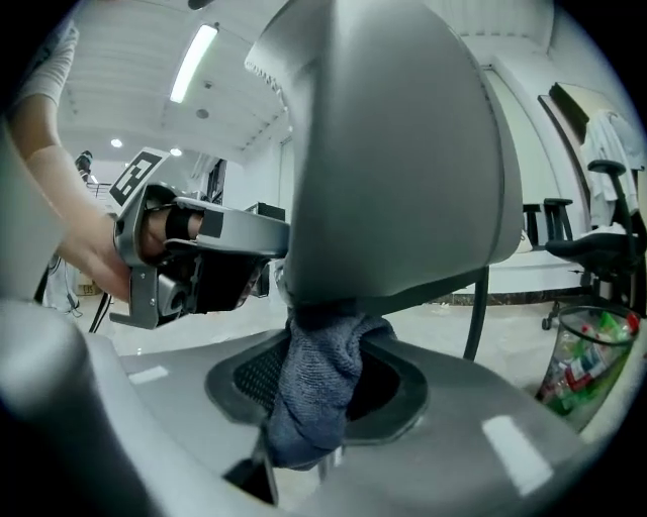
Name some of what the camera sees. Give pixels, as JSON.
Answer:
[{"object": "bunched grey-blue cloth", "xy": [318, 393]}, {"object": "dark leg", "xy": [475, 313]}]

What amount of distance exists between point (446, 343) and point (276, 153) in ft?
11.12

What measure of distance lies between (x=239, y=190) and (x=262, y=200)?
1.17m

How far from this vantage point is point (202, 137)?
221.0 centimetres

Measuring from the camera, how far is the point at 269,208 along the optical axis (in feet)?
5.74

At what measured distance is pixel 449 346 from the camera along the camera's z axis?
0.53 meters

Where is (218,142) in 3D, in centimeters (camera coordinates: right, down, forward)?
(-227.3, -250.1, 251.4)

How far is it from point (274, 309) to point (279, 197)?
2.05 meters

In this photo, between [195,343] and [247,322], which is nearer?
[195,343]

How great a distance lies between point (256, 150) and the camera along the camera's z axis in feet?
9.06

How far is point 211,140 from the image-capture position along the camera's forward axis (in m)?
2.38

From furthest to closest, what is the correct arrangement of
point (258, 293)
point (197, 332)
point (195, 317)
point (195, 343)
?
point (258, 293), point (195, 317), point (197, 332), point (195, 343)

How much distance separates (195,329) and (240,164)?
3743mm

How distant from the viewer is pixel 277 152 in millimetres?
2512

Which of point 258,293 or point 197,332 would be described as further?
point 258,293

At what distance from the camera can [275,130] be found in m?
2.29

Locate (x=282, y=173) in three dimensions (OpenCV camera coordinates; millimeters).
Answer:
(-726, -1523, 2544)

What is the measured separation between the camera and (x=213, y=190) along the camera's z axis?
5728 mm
